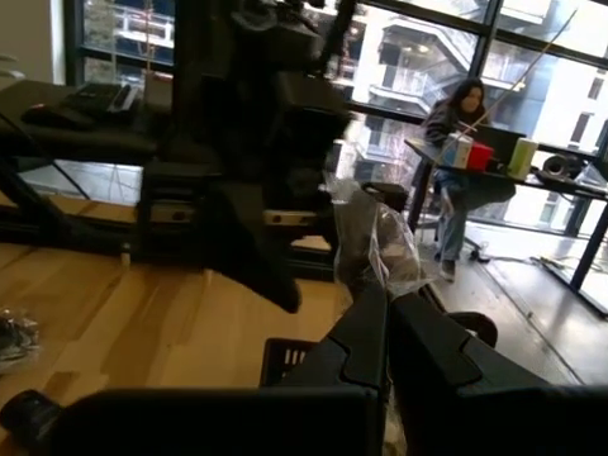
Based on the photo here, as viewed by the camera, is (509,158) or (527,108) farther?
(527,108)

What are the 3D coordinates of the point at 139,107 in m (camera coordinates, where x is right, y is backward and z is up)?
(-0.405, -1.072, 0.302)

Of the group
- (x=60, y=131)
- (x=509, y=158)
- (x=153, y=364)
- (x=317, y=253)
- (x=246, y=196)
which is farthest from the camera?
(x=509, y=158)

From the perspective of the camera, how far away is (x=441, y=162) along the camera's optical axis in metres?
2.136

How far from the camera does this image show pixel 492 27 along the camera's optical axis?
318.0cm

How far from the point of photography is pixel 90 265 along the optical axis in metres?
0.554

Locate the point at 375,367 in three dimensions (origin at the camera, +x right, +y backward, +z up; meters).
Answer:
(0.011, -0.062, -0.022)

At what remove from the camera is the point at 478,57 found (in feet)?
10.764

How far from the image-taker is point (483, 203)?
8.266ft

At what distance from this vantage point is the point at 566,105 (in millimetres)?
3396

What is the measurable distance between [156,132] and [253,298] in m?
0.596

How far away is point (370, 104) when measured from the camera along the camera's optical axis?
3.444 meters

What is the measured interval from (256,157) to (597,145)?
4.326 m

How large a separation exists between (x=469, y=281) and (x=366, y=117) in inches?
64.62

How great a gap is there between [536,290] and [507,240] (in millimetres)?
839

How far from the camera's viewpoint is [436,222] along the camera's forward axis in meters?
3.109

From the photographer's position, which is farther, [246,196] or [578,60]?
[578,60]
